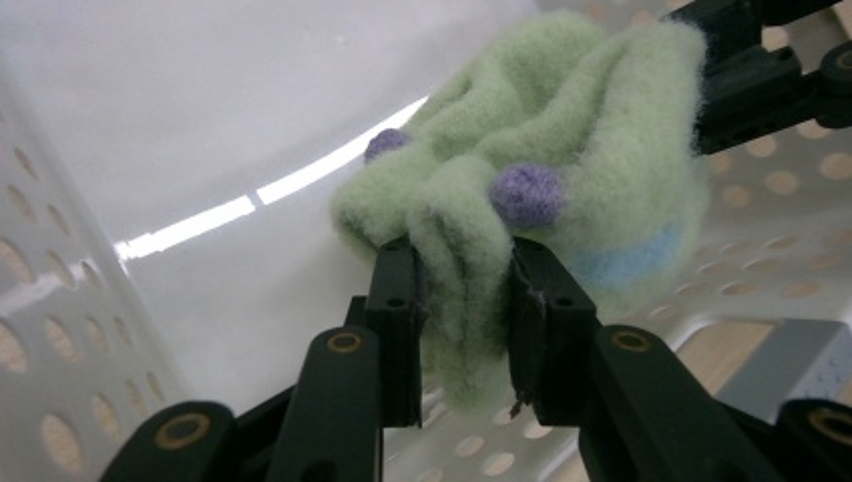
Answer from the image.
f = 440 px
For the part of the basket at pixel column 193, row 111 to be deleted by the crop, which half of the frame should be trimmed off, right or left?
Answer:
left
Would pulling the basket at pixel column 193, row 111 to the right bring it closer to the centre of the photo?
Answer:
yes
